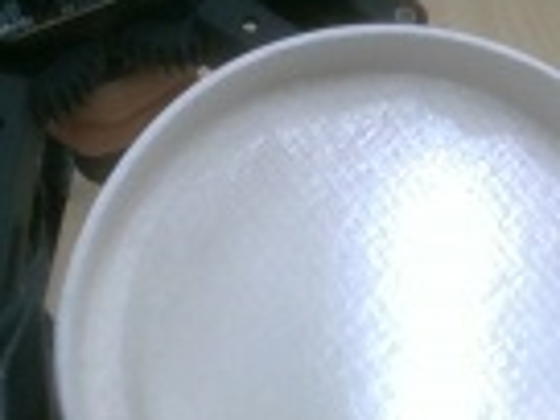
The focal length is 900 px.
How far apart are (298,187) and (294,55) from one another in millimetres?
13

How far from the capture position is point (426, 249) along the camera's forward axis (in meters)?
0.09

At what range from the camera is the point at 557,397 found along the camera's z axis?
0.08 metres

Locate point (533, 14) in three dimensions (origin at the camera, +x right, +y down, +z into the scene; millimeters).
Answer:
(116, -89, 413)

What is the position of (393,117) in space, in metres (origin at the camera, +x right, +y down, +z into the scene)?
(0.012, -0.009, 0.091)

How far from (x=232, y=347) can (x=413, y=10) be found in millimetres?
130

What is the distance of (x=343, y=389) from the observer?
0.277 feet

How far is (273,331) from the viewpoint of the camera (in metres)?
0.09

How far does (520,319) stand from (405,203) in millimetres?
16

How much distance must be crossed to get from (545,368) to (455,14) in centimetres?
35.1

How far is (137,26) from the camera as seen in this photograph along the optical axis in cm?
19.1

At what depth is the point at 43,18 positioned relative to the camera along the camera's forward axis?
7.16 inches

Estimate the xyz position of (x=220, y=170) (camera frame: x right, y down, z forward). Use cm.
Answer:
(-0.6, -0.4, 9.1)

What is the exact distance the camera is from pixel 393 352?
86 mm

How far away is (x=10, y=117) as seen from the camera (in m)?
0.18

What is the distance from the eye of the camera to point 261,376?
8.4 cm
